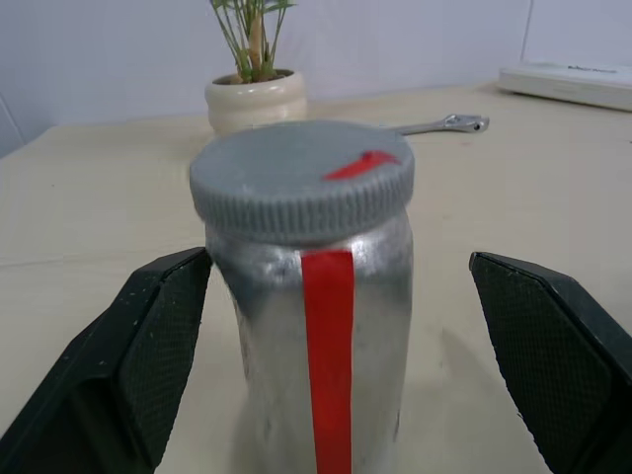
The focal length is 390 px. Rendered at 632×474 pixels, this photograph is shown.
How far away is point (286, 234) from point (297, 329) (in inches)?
0.69

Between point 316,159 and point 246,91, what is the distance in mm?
314

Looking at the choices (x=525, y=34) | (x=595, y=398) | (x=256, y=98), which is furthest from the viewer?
(x=525, y=34)

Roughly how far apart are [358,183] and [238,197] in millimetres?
20

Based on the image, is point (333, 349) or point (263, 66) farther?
point (263, 66)

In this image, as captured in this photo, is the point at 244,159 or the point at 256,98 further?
the point at 256,98

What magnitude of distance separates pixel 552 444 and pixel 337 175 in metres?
0.062

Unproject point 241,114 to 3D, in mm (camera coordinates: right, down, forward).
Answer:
(-71, -118, 370)

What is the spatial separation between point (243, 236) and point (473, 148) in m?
0.336

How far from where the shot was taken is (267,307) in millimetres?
68

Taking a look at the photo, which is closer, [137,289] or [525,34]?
[137,289]

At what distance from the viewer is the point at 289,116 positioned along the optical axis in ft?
1.238

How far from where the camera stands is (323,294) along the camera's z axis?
6.5cm

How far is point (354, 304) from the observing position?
0.068m

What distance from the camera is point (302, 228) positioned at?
0.063 metres

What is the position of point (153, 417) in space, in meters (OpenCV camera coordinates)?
(-0.028, 0.031, 0.066)

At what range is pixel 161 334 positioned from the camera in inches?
2.70

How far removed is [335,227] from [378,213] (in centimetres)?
1.8

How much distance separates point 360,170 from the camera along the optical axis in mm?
68

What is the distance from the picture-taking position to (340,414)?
7.7 centimetres

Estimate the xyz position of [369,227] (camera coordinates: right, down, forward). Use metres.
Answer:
(0.010, -0.002, 0.071)

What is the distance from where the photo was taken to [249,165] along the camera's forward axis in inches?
2.94

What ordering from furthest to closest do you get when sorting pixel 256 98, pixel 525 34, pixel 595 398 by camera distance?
pixel 525 34 → pixel 256 98 → pixel 595 398
